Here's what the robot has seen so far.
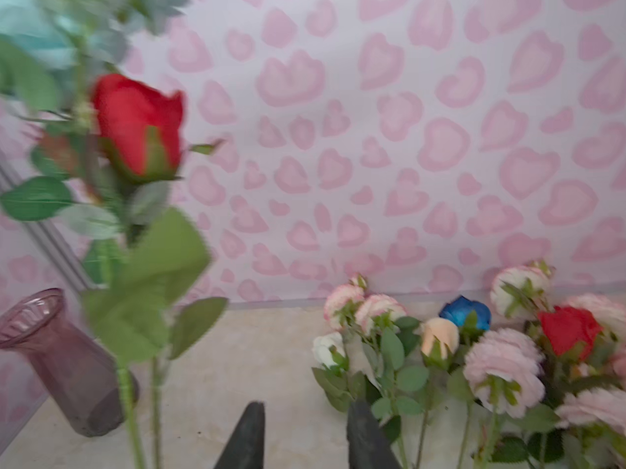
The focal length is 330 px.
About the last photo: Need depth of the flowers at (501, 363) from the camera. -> 36.3 cm
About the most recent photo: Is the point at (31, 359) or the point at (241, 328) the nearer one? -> the point at (31, 359)
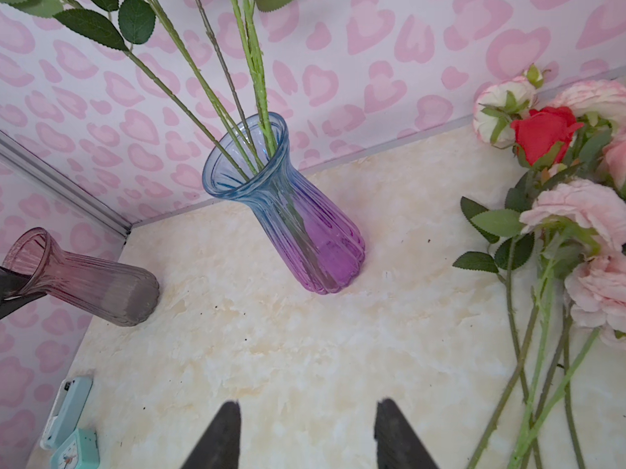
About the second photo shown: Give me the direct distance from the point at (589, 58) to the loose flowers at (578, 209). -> 30.2 cm
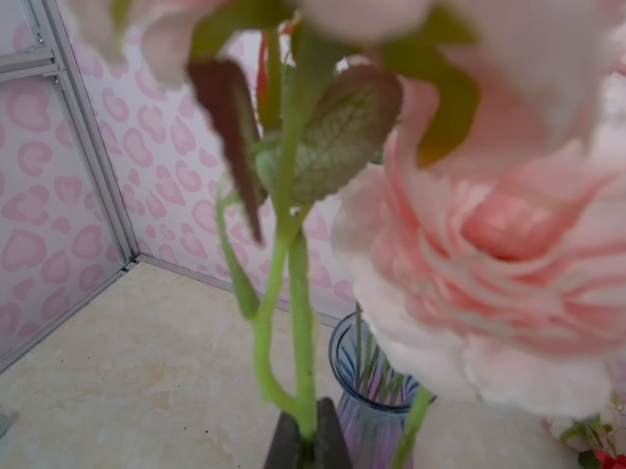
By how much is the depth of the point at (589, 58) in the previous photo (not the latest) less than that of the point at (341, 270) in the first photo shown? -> 18.0 cm
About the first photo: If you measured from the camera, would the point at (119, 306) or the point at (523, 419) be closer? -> the point at (119, 306)
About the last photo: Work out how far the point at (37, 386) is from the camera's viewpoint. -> 50.7 cm
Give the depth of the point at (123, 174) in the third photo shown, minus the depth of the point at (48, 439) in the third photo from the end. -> 13.8 cm
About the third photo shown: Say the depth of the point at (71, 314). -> 63.8 cm
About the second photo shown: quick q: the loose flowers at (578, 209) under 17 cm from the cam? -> no
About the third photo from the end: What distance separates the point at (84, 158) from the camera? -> 17.5 cm
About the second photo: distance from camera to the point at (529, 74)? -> 43.2 cm
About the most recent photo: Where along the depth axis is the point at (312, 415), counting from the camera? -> 8.1 cm
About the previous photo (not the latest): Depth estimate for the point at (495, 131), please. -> 43.7 cm
